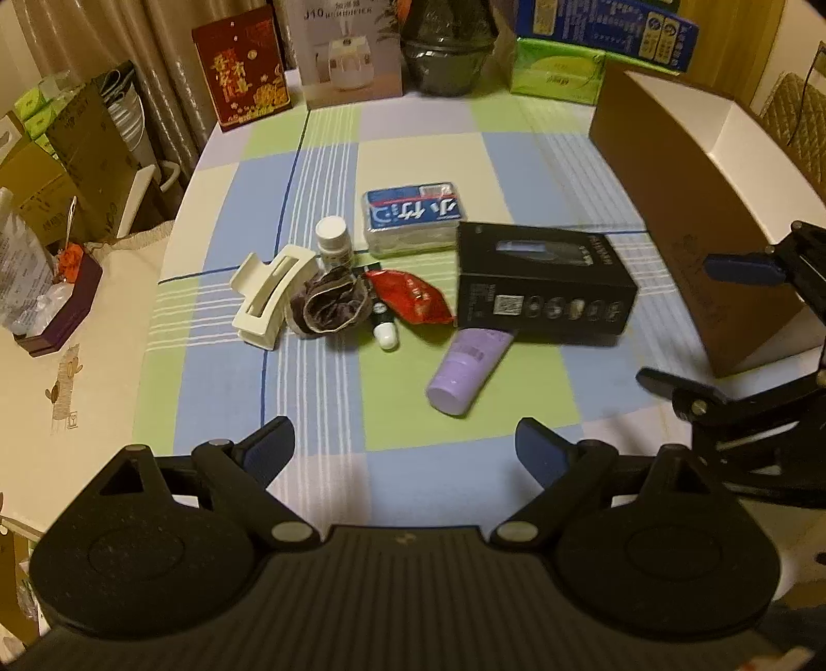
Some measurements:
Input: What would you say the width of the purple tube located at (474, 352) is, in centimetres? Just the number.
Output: 3.1
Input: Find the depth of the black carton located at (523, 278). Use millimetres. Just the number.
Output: 234
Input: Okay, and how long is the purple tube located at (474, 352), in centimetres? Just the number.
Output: 6.5
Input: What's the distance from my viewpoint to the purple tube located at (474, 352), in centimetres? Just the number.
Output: 24.7
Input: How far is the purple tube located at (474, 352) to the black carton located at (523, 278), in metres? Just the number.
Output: 0.057
